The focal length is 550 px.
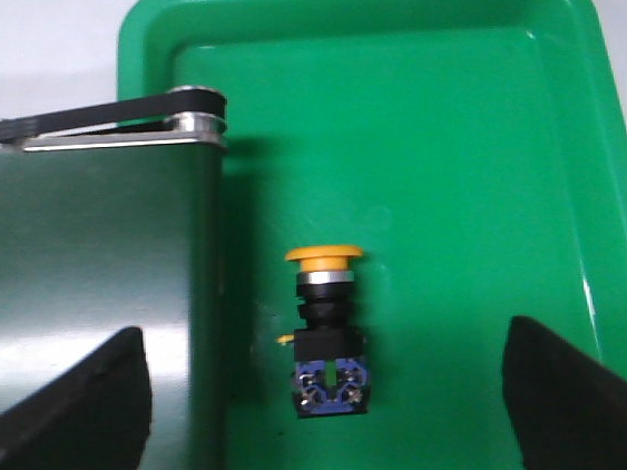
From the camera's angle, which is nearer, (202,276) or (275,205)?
(202,276)

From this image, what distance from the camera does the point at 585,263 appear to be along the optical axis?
29.7cm

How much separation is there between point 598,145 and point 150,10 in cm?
24.7

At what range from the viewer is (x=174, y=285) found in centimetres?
22.2

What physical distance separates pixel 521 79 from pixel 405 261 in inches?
5.19

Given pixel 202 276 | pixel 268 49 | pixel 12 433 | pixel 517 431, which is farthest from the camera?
pixel 268 49

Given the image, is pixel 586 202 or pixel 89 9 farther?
pixel 89 9

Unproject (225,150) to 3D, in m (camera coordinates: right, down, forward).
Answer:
(-0.039, -0.038, 0.244)

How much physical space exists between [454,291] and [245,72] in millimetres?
169

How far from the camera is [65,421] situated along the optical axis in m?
0.082

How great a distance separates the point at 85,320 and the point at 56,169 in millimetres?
64

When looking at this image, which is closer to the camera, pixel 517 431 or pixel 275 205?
pixel 517 431

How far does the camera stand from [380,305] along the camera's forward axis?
0.289 meters

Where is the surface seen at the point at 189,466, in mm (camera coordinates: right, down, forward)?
(-45, 85, 208)

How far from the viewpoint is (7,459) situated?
70 mm

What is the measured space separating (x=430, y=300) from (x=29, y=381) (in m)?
0.187

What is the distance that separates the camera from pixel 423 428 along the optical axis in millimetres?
277

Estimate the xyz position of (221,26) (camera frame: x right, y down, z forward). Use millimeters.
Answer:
(-51, -116, 304)

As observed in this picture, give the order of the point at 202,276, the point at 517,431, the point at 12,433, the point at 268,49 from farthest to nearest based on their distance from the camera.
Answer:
the point at 268,49
the point at 202,276
the point at 517,431
the point at 12,433

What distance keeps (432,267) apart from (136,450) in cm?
21.2

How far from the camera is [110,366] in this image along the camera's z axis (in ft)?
0.315

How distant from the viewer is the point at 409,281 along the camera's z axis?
292 mm

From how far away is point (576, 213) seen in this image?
0.991 ft
